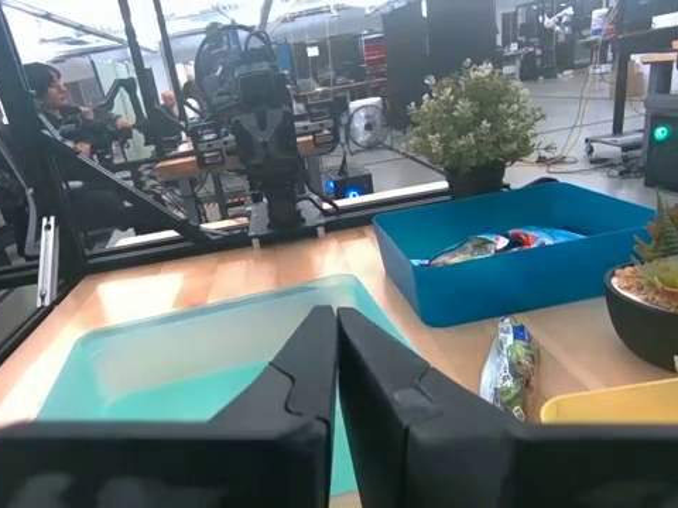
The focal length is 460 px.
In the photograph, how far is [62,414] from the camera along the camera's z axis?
1.055ft

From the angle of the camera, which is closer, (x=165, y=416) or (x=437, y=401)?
(x=437, y=401)

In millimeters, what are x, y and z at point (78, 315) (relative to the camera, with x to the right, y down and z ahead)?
(-355, 84, 592)

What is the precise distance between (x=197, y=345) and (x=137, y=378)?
0.064 metres

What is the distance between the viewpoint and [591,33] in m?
3.876

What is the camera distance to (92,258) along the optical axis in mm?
746

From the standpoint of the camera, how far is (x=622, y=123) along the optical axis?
373.2 cm

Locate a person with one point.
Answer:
(50, 86)

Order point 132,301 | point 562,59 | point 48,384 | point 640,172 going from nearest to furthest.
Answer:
point 48,384 → point 132,301 → point 640,172 → point 562,59

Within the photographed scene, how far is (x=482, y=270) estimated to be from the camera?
43.9 centimetres

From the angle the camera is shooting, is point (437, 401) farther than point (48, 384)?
No

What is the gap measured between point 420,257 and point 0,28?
2.195ft

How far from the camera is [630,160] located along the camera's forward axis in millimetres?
3548

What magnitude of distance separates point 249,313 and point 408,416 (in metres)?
0.379

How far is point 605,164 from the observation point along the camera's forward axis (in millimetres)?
3675

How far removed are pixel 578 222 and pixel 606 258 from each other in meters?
0.148

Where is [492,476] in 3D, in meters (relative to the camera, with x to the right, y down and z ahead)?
(0.013, 0.019, 0.041)

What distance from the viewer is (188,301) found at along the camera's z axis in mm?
590
